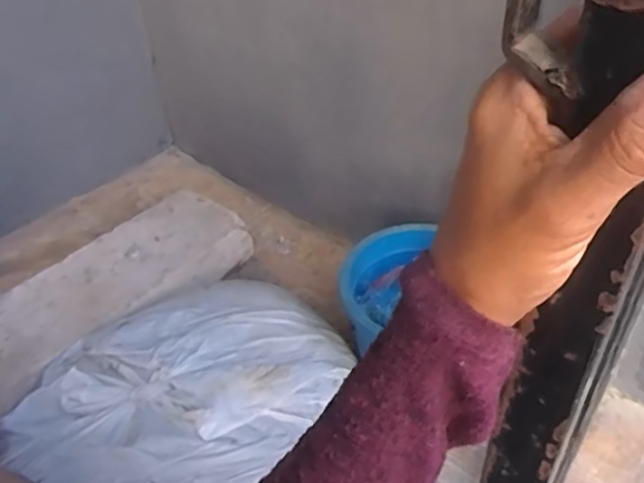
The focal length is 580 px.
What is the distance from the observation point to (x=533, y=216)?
180 mm

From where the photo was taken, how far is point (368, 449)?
24.6 cm

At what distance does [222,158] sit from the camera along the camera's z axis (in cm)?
148.9

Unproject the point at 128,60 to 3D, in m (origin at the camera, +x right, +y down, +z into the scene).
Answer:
(-0.487, -0.458, 1.495)

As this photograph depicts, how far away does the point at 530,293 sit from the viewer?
19.8 centimetres

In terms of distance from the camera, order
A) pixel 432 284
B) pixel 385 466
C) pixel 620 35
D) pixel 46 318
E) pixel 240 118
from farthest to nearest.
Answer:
pixel 240 118
pixel 46 318
pixel 385 466
pixel 432 284
pixel 620 35

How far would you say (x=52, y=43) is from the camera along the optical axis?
54.22 inches

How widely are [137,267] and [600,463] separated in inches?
34.11

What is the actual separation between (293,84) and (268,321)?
48.5cm

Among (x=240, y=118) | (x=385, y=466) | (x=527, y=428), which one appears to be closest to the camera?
(x=385, y=466)

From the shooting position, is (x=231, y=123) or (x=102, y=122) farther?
(x=102, y=122)

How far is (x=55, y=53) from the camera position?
1.406m

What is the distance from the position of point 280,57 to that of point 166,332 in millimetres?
559

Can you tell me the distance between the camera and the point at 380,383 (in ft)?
0.761

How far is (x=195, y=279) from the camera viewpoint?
1156 millimetres

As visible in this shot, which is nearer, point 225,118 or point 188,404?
point 188,404

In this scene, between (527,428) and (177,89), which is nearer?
(527,428)

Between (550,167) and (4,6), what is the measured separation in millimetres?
1374

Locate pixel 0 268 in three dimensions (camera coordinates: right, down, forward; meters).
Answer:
(-0.700, 0.058, 1.296)

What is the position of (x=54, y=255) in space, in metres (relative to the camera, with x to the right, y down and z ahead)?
(-0.599, 0.032, 1.329)

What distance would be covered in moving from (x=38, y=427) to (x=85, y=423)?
0.078 meters

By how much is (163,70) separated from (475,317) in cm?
142.2

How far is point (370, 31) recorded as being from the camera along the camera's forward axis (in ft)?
3.315
